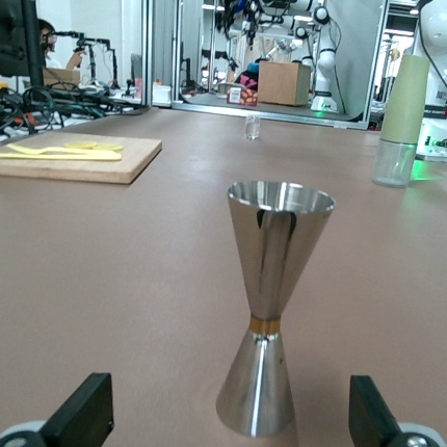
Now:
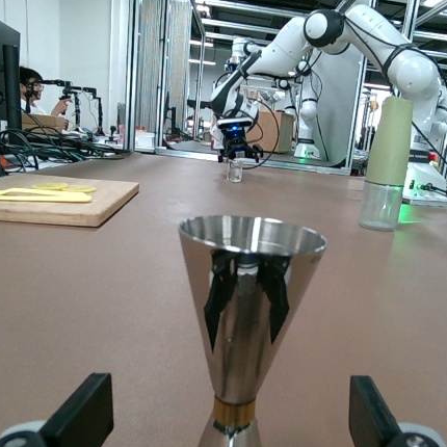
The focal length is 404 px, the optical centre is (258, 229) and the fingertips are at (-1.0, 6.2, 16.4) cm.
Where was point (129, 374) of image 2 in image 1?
[175, 307]
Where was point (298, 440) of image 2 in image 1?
[313, 355]
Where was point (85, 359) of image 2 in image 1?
[137, 295]
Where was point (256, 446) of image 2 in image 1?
[280, 351]
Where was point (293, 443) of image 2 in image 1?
[308, 357]
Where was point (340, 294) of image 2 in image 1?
[352, 245]
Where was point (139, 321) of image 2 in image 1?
[178, 266]
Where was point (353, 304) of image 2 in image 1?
[363, 253]
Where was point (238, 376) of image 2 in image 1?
[269, 299]
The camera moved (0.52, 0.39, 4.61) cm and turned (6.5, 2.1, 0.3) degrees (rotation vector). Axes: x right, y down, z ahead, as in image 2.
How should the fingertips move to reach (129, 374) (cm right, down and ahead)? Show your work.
Same point in image 1: (175, 307)
Lens distortion: small
Without the rotation = (175, 307) rotated by (-6.5, -2.1, -0.3) degrees = (157, 357)
Disparity in x = 157 - 129 = 28 px
Pixels from centre = 157 - 258 = -101 px
Depth = (focal length * move right - pixels from centre * move ahead) / disparity = (404 * 0.52 - (-101) * 4.61) / 28 = (210.08 - (-465.61)) / 28 = 675.69 / 28 = 24.1 cm
Right of the camera = (x - centre x) * depth / focal length = (129 - 258) * 24.1 / 404 = -7.7 cm
Down from the camera = (y - centre y) * depth / focal length = (374 - 229) * 24.1 / 404 = 8.6 cm
Offset = (right, down, depth) - fingertips = (-7.7, 8.6, 24.1) - (-1.0, 6.2, 16.4) = (-6.7, 2.4, 7.7) cm
Would the fingertips close on that exact spot? no
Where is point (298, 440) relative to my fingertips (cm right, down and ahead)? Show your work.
Same point in image 1: (313, 355)
Lens distortion: small
Without the rotation = (313, 355) rotated by (-6.5, -2.1, -0.3) degrees = (301, 406)
Disparity in y = 406 - 440 = -34 px
Pixels from centre = 406 - 229 = 177 px
Depth = (focal length * move down - pixels from centre * move ahead) / disparity = (404 * 0.39 - 177 * 4.61) / (-34) = (157.56 - 815.97) / (-34) = -658.41 / (-34) = 19.4 cm
Right of the camera = (x - centre x) * depth / focal length = (298 - 258) * 19.4 / 404 = 1.9 cm
Down from the camera = (y - centre y) * depth / focal length = (440 - 229) * 19.4 / 404 = 10.1 cm
Offset = (right, down, depth) - fingertips = (1.9, 10.1, 19.4) - (-1.0, 6.2, 16.4) = (2.9, 3.9, 3.0) cm
Would the fingertips close on that exact spot? no
